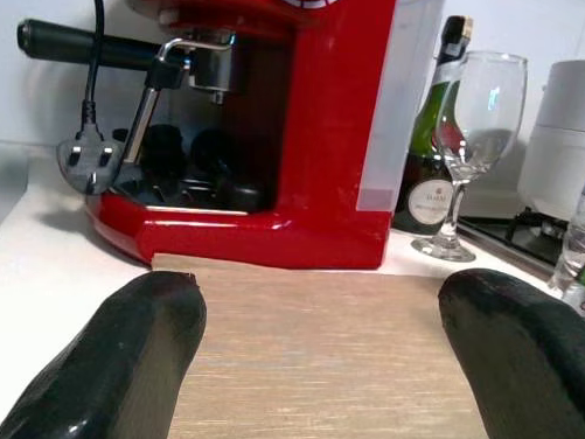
**Question:** Which is at less depth: the surface at 269,171 or the surface at 35,258?
(A) the surface at 269,171
(B) the surface at 35,258
**Answer:** B

**Question:** What is the depth value of the surface at 402,68?
(A) 14.4 in
(B) 9.8 in
**Answer:** A

**Question:** What is the distance between the camera and the surface at 43,405?
(A) 2.2 in
(B) 3.6 in
(C) 5.8 in
(D) 9.3 in
**Answer:** A

**Question:** What is the depth value of the surface at 93,231?
(A) 27.6 in
(B) 15.2 in
**Answer:** B

**Question:** Of the surface at 517,109 and the surface at 391,79, which is a longer way from the camera?
(A) the surface at 391,79
(B) the surface at 517,109
**Answer:** B

**Question:** How much is the distance from the surface at 35,258 to the surface at 43,405?
(A) 7.1 in
(B) 4.2 in
(C) 2.5 in
(D) 12.0 in
**Answer:** D

